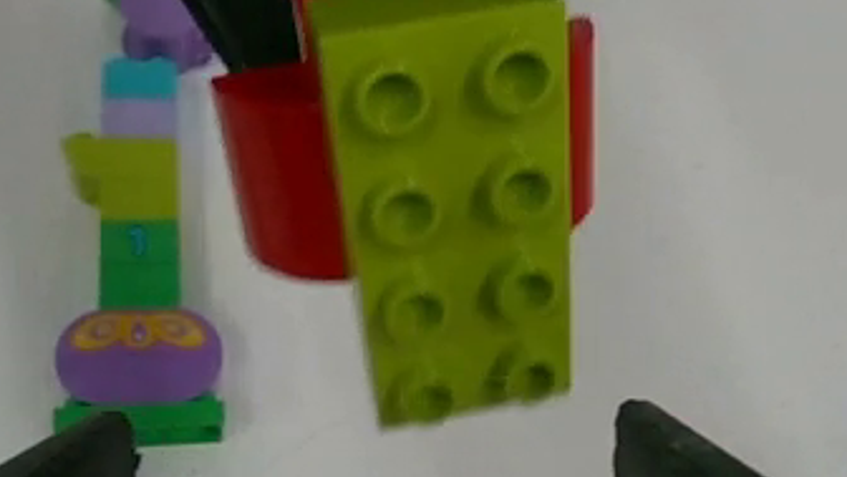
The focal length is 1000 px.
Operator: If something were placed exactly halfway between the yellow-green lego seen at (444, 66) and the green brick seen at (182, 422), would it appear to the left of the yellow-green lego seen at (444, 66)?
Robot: yes
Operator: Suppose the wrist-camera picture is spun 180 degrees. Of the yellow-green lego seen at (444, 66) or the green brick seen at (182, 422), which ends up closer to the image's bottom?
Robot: the yellow-green lego
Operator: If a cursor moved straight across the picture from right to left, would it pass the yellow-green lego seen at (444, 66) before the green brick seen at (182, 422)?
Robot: yes
